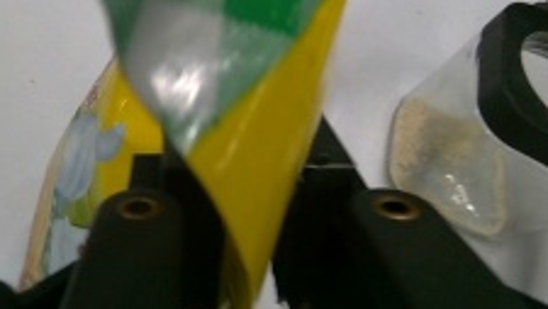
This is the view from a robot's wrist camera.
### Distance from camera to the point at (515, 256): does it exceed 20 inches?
No.

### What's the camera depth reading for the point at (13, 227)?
7.7 inches.

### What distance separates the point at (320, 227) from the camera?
3.4 inches.

